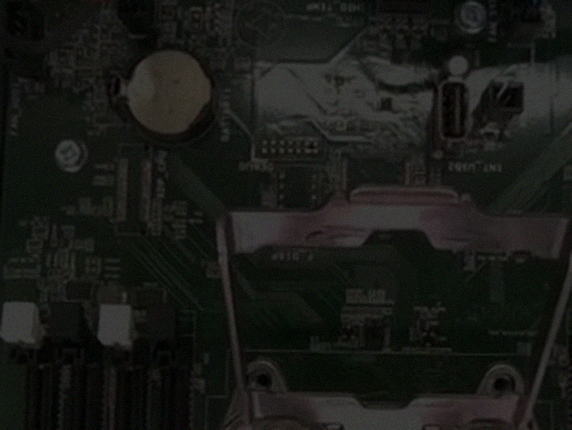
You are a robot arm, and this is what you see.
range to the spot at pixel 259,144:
18.3 centimetres.
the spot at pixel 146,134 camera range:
18.3 centimetres.
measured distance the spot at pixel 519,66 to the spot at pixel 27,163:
11.9 centimetres.
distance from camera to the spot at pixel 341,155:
18.1 centimetres.
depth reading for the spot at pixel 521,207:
17.7 centimetres.
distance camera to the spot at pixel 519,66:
18.2 centimetres.
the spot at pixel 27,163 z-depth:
18.6 centimetres.
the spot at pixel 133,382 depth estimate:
17.2 centimetres.
